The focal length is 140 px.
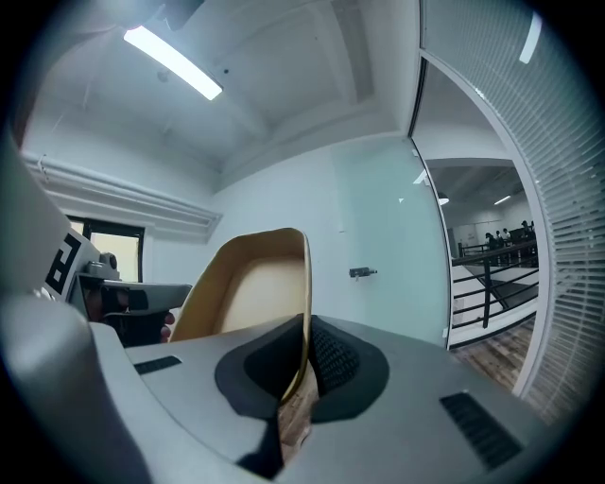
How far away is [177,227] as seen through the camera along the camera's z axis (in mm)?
1920

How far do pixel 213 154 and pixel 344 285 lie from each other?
3.36m

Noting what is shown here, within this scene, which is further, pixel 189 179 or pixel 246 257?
pixel 189 179

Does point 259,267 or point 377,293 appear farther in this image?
point 377,293

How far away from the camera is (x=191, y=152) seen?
2065 millimetres

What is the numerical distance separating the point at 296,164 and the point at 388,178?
3.861ft

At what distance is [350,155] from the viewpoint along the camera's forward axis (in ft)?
4.91

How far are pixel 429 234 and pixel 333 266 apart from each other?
3.314 feet

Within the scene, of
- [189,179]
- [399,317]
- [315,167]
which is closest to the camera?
[399,317]

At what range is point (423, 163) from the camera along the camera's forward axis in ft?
3.84

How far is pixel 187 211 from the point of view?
1831 mm

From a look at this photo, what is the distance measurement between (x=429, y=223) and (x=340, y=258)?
955mm

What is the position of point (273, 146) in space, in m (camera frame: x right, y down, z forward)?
(-0.532, -1.668, 2.163)

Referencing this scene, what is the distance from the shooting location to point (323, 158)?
1657mm

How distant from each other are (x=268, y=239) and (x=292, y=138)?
8.328 feet

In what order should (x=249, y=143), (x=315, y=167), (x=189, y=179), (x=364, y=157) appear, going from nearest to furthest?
(x=364, y=157), (x=315, y=167), (x=189, y=179), (x=249, y=143)

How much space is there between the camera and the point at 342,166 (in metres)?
1.52

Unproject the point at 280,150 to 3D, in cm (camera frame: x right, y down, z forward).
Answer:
(-39.8, -150.8, 209.0)

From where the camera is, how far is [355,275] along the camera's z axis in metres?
1.24

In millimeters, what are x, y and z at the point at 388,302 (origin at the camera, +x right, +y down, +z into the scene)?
(779, 554, 1162)

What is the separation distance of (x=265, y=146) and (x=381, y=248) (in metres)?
2.47

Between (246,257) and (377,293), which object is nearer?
(246,257)

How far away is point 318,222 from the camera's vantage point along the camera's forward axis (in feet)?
5.25
